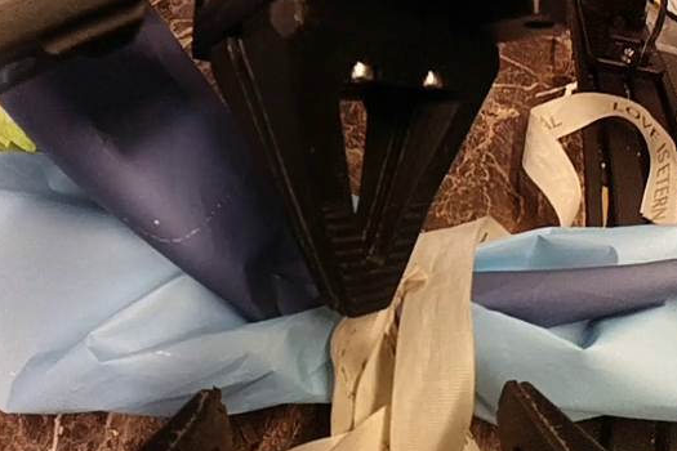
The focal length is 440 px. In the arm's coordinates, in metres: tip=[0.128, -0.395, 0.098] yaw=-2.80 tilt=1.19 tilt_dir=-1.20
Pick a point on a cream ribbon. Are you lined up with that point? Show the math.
Cream ribbon: at (401, 358)
Going straight down, the gripper lands at: (374, 434)
Error right in the picture ≈ 0.010 m
Error up in the picture ≈ 0.022 m
Picture right, in the arm's axes = (cos(yaw), sin(yaw)) = (cos(-2.80), sin(-2.80)) = (-0.942, -0.335)
Picture up, in the arm's axes = (-sin(yaw), cos(yaw)) = (0.335, -0.942)
Move = error right × picture right + error up × picture up = 0.010 × (-0.942, -0.335) + 0.022 × (0.335, -0.942) = (-0.002, -0.024) m
Goal = tip + move = (0.128, -0.395) + (-0.002, -0.024) = (0.126, -0.419) m
Length of the move = √((-0.002)² + (-0.024)²) = 0.024 m
Lined up (within 0.02 m)? 0.024 ≥ 0.02, so no
